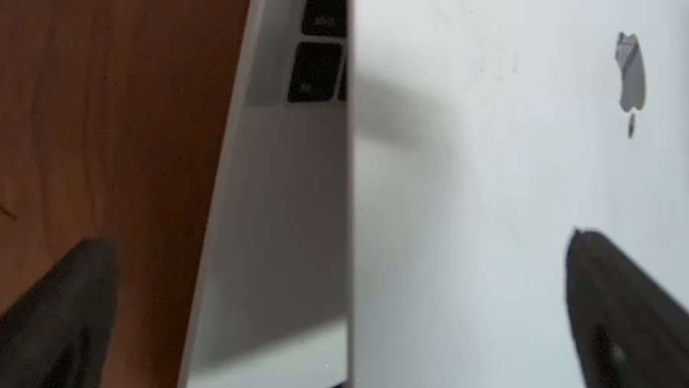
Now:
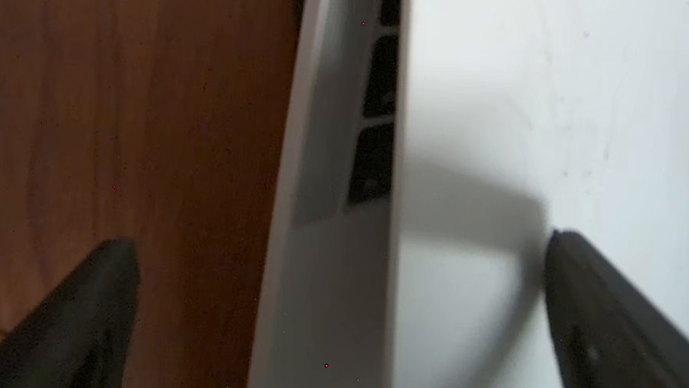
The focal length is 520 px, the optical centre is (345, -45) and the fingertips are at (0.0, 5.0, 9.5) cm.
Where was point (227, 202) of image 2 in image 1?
[191, 140]
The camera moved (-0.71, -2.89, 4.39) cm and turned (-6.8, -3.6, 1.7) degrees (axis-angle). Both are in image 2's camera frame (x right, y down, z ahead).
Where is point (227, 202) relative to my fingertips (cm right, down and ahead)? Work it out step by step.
Same point in image 1: (191, 140)
Lens distortion: small
With the camera's turn undone = (191, 140) rotated by (6.8, 3.6, -1.7) degrees = (235, 74)
Parallax in y = 74 - 202 = -128 px
Pixels from centre = 74 - (-45) = 119 px
Depth = (focal length × move down - pixels from centre × move ahead) / parallax = (520 × (-2.89) - 119 × 4.39) / (-128) = (-1502.8 - 522.41) / (-128) = -2025.21 / (-128) = 15.8 cm
Right of the camera ≈ -3.6 cm
Down from the camera ≈ 7.0 cm
Offset = (right, down, depth) - fingertips = (-3.6, 7.0, 15.8) - (0.0, 5.0, 9.5) = (-3.6, 2.0, 6.3) cm
Between the fingers? no
